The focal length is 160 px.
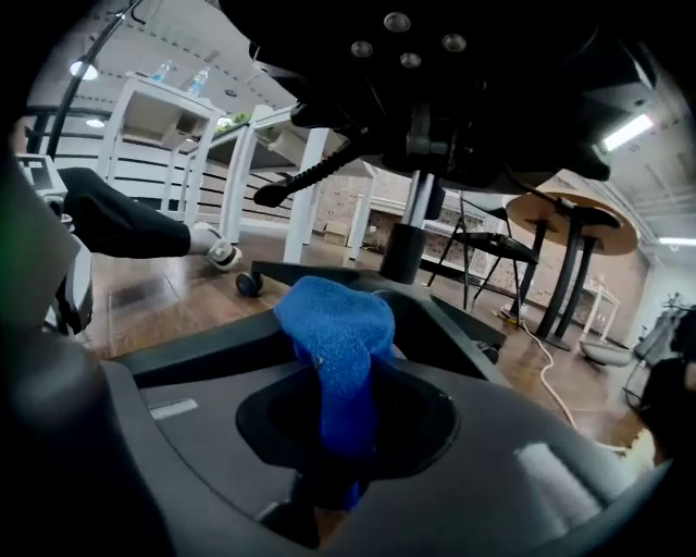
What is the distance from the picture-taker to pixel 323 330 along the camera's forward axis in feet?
0.28

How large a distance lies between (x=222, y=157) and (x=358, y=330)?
1.97 m

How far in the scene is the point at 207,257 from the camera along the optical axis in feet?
1.38

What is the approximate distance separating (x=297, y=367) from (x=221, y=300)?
384 mm

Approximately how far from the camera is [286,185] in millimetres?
194

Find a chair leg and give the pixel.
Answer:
[207, 342]

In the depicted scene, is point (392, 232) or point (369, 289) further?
point (392, 232)

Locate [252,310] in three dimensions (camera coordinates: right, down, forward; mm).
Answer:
(-224, 84, 339)

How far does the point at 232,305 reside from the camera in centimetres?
33.2

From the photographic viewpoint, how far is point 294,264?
0.29m

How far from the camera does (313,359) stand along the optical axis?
0.256 ft

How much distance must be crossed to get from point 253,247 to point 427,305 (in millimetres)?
1024

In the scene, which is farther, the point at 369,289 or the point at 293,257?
the point at 293,257

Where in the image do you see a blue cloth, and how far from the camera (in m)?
(335,337), 0.083 m

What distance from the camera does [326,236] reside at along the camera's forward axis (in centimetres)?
226.7

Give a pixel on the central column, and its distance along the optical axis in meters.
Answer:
(405, 251), 0.189 meters

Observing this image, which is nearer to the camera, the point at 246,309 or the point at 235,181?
the point at 246,309

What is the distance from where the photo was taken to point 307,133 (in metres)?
0.73

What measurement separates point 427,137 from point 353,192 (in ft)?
9.91

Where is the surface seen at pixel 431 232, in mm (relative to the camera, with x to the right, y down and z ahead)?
(1281, -662, 2398)
